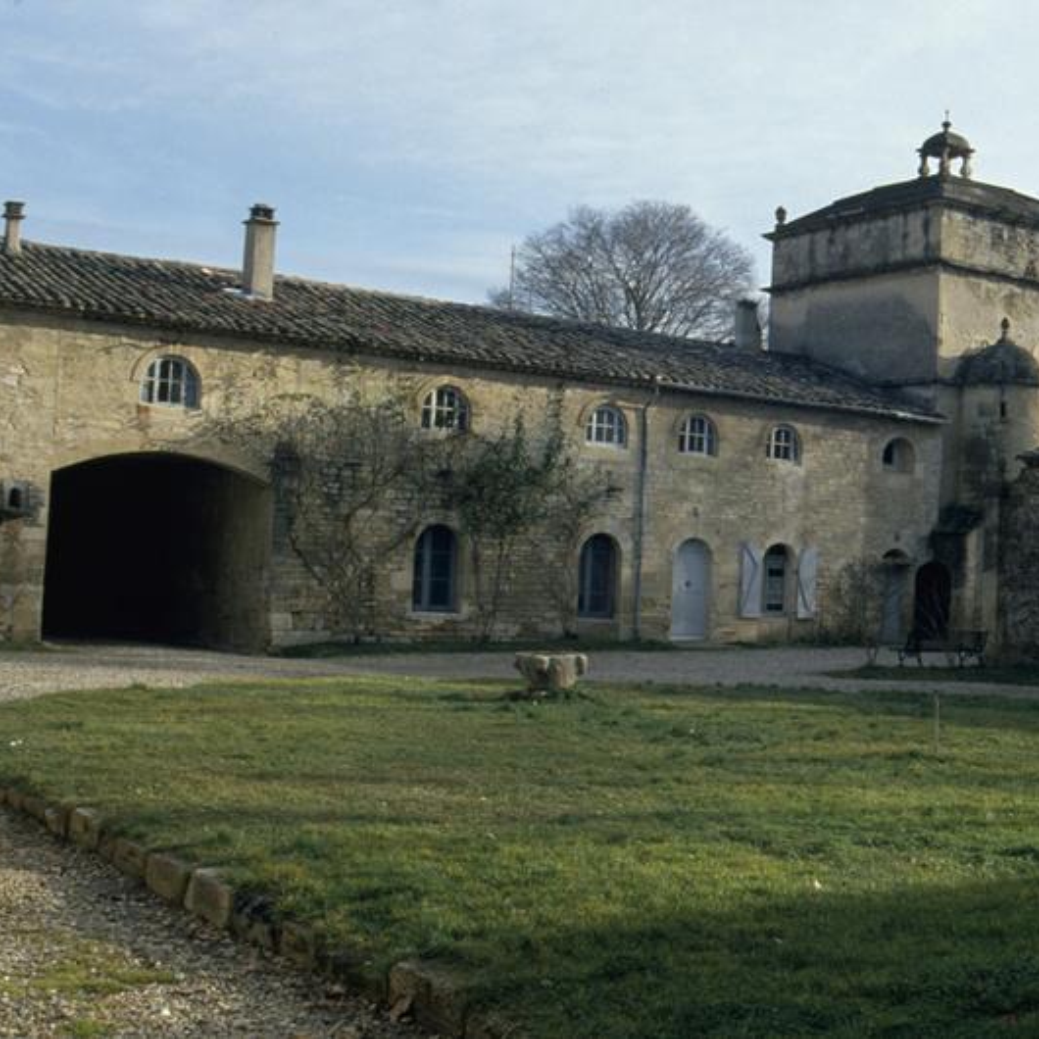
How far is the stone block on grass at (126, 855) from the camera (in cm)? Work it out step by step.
Opposite edges: (99, 850), (144, 874)
Actual span ≈ 25.9 cm
Span in the image = √((144 − 99)² + (874 − 850)²) = 51 px
Focal length ≈ 1490 px
Depth = focal length × actual span ÷ span in the image = 1490 × 25.9 ÷ 51 = 756.7 cm
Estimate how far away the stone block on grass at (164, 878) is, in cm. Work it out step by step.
Opposite edges: (144, 871), (187, 883)
Actual span ≈ 21.4 cm
Span in the image = √((187 − 144)² + (883 − 871)²) = 45 px
Depth = focal length × actual span ÷ span in the image = 1490 × 21.4 ÷ 45 = 708.6 cm
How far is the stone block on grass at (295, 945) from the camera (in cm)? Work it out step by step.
Opposite edges: (298, 923), (298, 966)
Actual span ≈ 17.5 cm
Span in the image = 966 − 923 = 43 px
Depth = focal length × actual span ÷ span in the image = 1490 × 17.5 ÷ 43 = 606.4 cm
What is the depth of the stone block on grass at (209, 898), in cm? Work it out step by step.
Opposite edges: (212, 868), (212, 926)
Actual span ≈ 26.4 cm
Span in the image = 926 − 868 = 58 px
Depth = focal length × actual span ÷ span in the image = 1490 × 26.4 ÷ 58 = 678.2 cm
